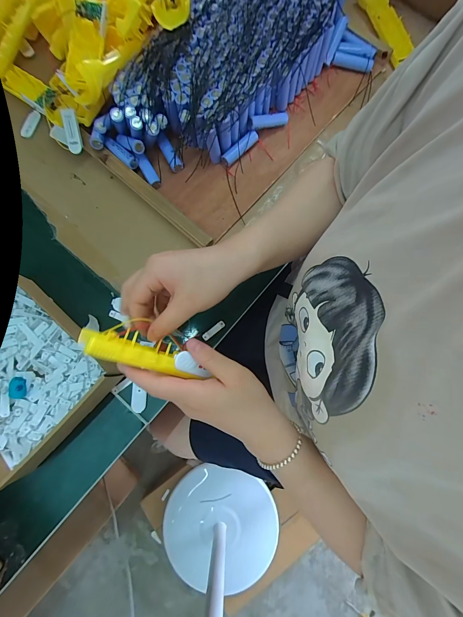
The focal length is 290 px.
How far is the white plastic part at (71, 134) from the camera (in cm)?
42.6
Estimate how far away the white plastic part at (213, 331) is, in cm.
42.1
